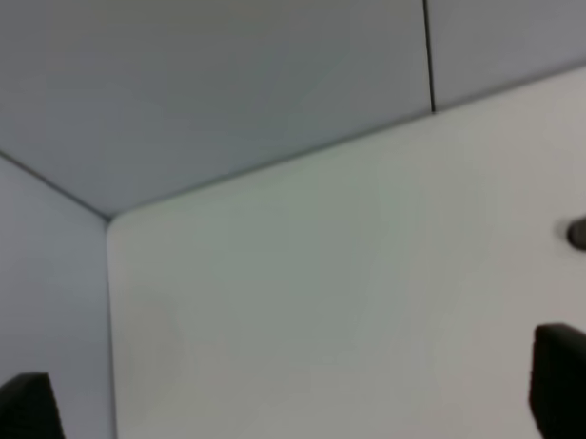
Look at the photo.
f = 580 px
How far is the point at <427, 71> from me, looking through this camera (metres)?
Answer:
about 0.605 metres
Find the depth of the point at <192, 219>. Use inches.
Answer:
about 27.6 inches
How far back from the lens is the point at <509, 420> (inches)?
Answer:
about 20.1 inches
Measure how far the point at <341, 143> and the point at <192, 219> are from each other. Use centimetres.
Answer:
about 20.2 centimetres
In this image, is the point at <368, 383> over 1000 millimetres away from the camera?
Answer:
no
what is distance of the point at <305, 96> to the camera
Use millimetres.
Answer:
about 607 millimetres
